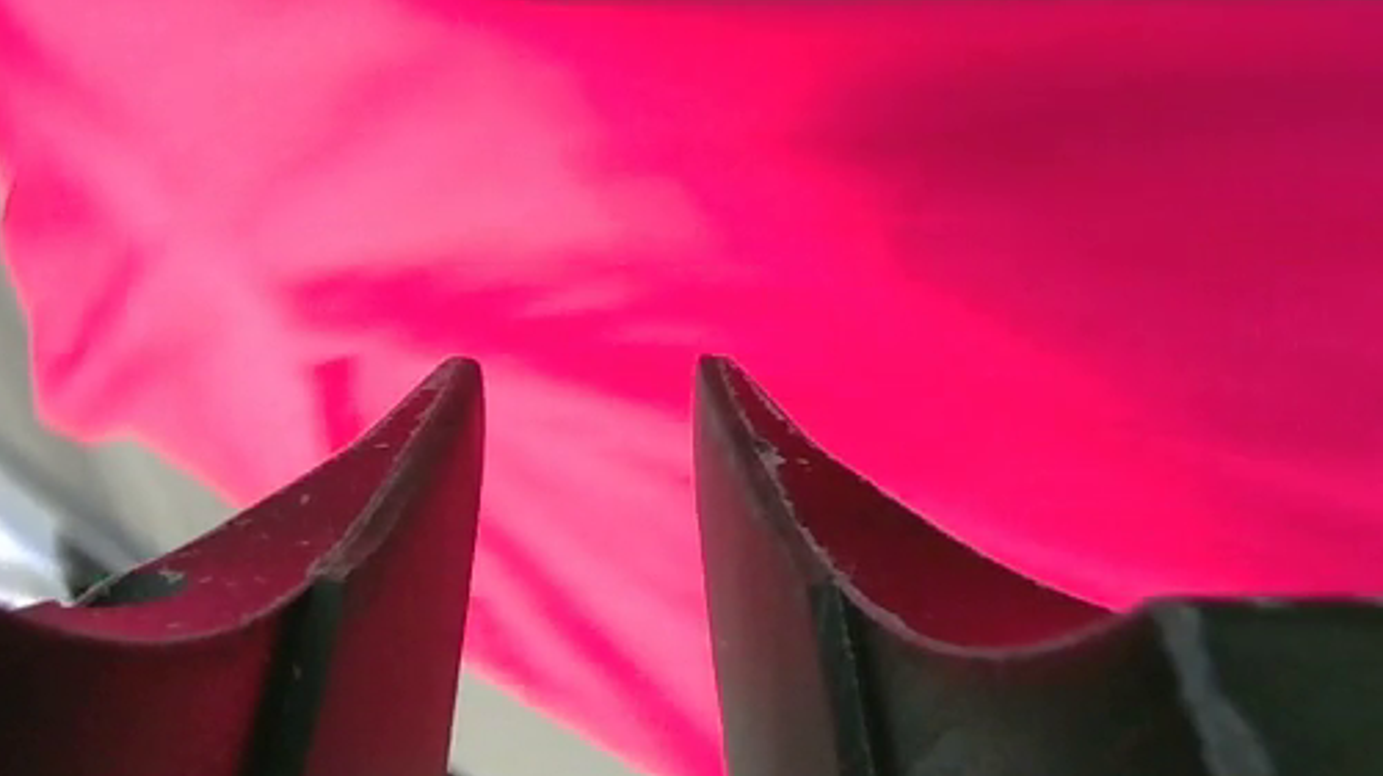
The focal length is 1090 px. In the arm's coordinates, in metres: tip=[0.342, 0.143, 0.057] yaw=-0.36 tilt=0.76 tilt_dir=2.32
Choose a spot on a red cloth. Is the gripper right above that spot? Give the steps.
Red cloth: at (835, 194)
Going straight down, the gripper lands at: (732, 267)
Offset right in the picture ≈ 0.015 m
Offset up in the picture ≈ 0.020 m
Picture right, in the arm's axes = (cos(yaw), sin(yaw)) = (cos(-0.36), sin(-0.36)) = (0.936, -0.352)
Picture up, in the arm's axes = (-sin(yaw), cos(yaw)) = (0.352, 0.936)
Move = offset right × picture right + offset up × picture up = 0.015 × (0.936, -0.352) + 0.020 × (0.352, 0.936) = (0.021, 0.013) m
New position = tip + move = (0.342, 0.143) + (0.021, 0.013) = (0.363, 0.156) m
Distance to move = √(0.021² + 0.013²) = 0.025 m
Lined up (within 0.02 m)? 0.025 ≥ 0.02, so no
